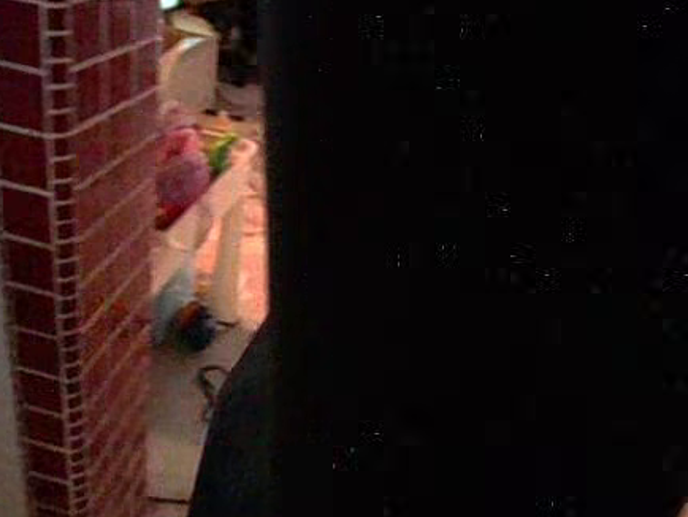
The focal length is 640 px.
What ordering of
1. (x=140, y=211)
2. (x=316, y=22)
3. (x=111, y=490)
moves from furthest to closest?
(x=111, y=490) → (x=140, y=211) → (x=316, y=22)

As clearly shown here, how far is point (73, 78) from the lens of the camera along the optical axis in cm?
47.3

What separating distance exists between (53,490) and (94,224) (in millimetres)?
329

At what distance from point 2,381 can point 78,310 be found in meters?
0.15

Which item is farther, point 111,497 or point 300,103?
point 111,497

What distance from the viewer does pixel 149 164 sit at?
0.67 metres

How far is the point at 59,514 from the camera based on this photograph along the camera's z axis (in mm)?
735

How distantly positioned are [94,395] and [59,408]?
1.57 inches

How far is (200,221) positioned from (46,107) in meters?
0.51

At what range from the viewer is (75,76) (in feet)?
1.56

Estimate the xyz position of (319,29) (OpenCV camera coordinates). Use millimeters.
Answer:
(-2, -17, 47)

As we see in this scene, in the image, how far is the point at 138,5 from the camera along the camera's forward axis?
548 millimetres

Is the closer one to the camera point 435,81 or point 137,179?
point 435,81

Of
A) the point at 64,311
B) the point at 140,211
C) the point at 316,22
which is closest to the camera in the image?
the point at 316,22

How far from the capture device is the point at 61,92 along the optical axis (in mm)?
472

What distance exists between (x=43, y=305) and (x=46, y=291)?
1.8 cm

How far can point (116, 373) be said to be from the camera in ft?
2.38

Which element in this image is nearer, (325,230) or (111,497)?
(325,230)

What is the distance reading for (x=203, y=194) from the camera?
987mm

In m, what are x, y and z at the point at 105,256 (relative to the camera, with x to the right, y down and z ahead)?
(-0.228, -0.003, 0.612)

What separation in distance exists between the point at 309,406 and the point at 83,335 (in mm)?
608

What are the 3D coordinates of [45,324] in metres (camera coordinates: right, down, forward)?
(-0.271, 0.059, 0.585)

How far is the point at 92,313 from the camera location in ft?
2.04
